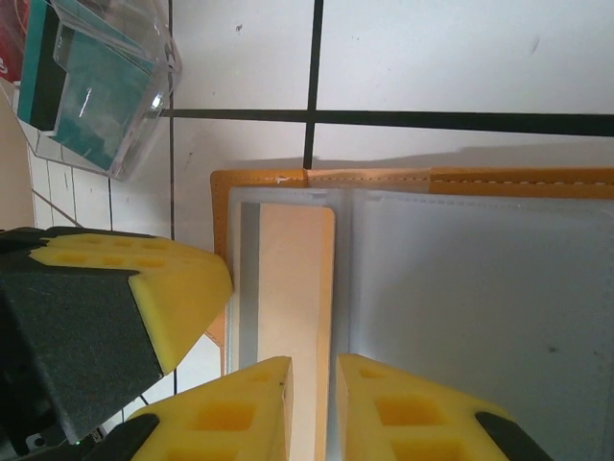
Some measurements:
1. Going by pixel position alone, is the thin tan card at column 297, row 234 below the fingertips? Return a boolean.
False.
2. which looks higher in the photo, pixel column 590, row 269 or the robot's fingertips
Pixel column 590, row 269.
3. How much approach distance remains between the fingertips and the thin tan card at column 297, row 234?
Approximately 37 millimetres.
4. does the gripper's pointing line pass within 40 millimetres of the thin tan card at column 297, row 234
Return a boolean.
True
